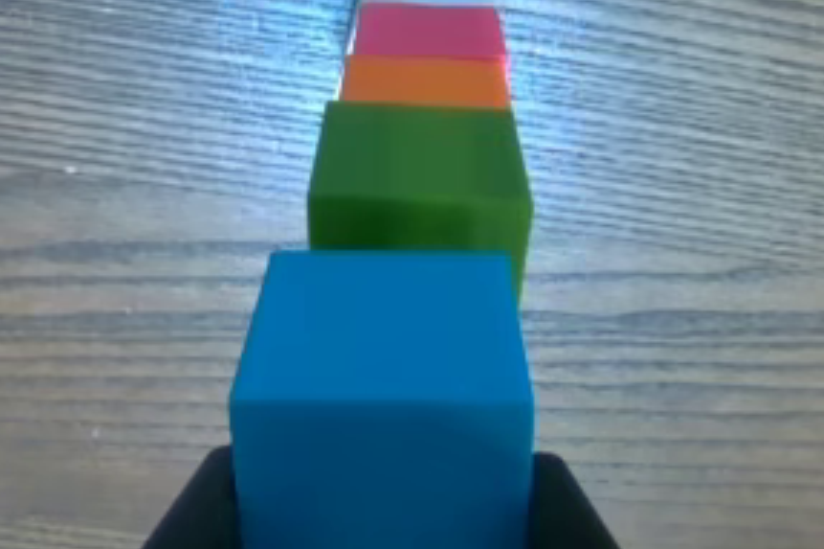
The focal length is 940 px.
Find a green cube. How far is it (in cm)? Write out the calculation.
Location: (417, 165)
Edges: (313, 166), (528, 202)
Apparent size = sqrt((528 - 313)^2 + (202 - 166)^2) = 218 px
True size: about 2.6 cm
Depth = focal length * true size / apparent size = 940 * 2.6 / 218 = 11.2 cm
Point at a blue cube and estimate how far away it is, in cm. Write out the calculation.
Location: (380, 400)
Edges: (233, 434), (532, 434)
Apparent size = 532 - 233 = 299 px
True size: about 2.5 cm
Depth = focal length * true size / apparent size = 940 * 2.5 / 299 = 7.9 cm
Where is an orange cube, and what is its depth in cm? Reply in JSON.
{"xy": [386, 79], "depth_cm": 13.8}
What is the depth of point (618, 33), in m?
0.205
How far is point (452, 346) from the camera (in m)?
0.084
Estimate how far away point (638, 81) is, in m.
0.210
